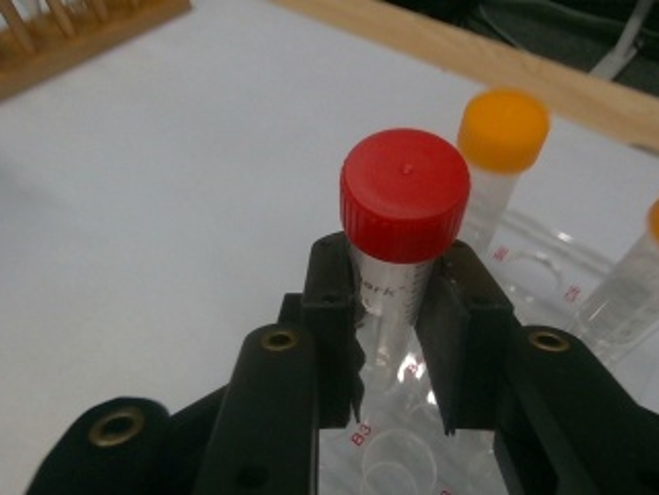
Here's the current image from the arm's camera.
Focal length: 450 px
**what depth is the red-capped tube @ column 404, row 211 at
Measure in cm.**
5.4 centimetres

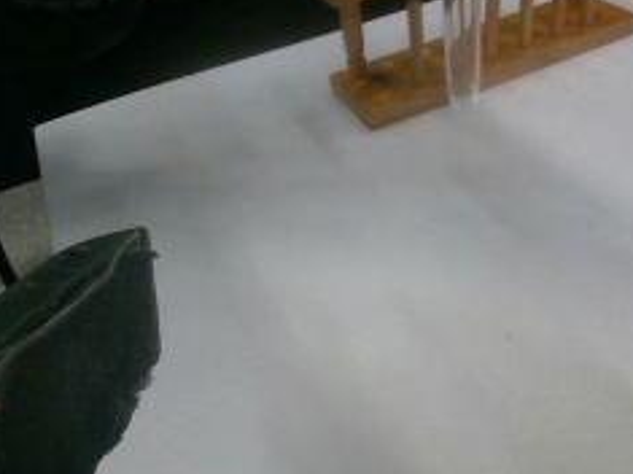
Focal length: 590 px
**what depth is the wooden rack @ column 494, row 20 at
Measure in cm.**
39.0 centimetres

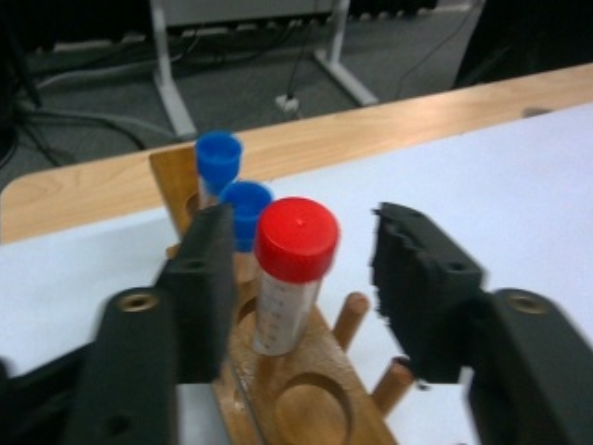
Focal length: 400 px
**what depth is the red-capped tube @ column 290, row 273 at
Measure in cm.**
8.8 centimetres

